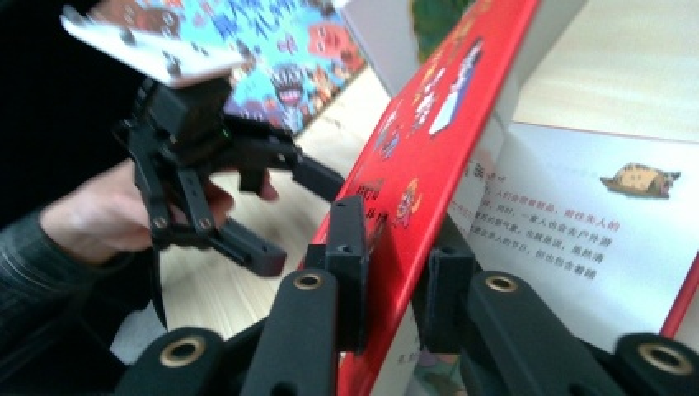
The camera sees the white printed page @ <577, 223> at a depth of 182 millimetres.
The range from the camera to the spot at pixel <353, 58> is 437 millimetres.
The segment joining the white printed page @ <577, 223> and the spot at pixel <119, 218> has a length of 293 millimetres.
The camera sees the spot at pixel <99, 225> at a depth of 264 millimetres.
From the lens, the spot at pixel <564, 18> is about 279 millimetres away.
